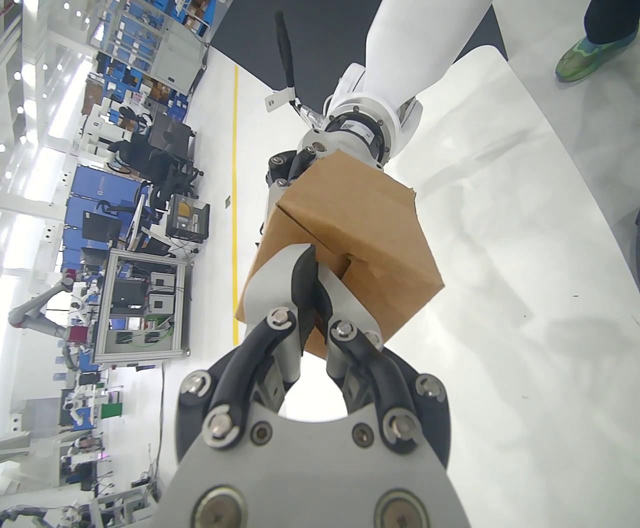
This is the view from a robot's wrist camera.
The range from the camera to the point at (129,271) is 351.4 centimetres.
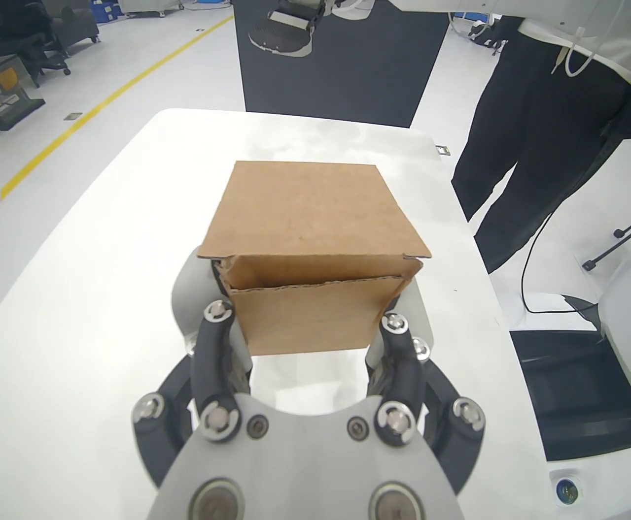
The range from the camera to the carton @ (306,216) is 10.1 centimetres.
